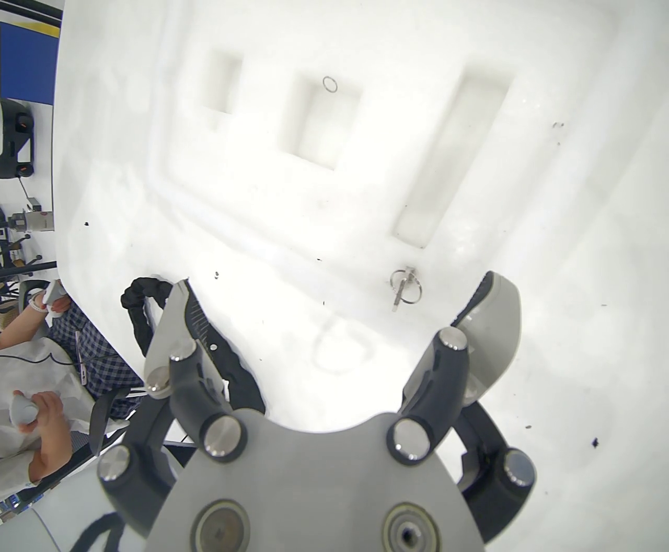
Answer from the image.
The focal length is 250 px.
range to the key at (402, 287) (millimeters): 154
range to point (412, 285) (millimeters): 151
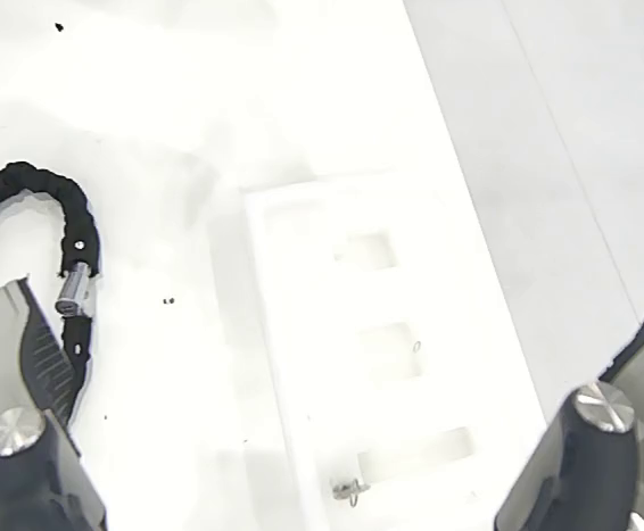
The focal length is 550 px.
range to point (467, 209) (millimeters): 501
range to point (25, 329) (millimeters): 104
